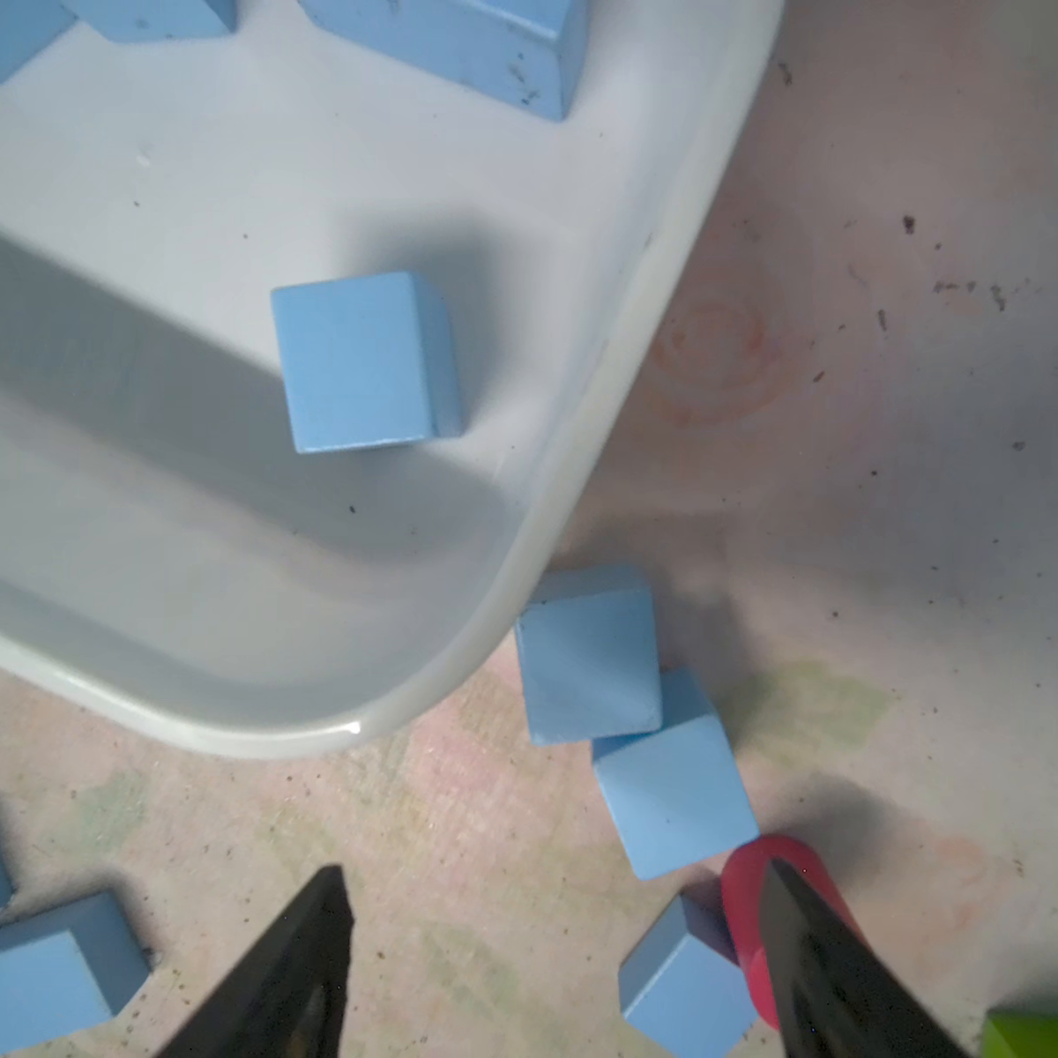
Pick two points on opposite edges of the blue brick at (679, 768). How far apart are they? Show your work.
Real span: about 2.9 cm
Edge pixels: (604, 797), (730, 750)
Span in pixels = sqrt((730 - 604)^2 + (797 - 750)^2) = 134 px
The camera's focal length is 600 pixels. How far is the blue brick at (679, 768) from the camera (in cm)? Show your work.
Depth = focal length * real span / span in pixels = 600 * 2.9 / 134 = 13.0 cm
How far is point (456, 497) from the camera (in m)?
0.15
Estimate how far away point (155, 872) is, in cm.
17.5
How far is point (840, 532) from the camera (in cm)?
15.0
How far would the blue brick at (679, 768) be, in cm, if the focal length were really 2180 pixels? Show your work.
Depth = focal length * real span / span in pixels = 2180 * 2.9 / 134 = 47.2 cm
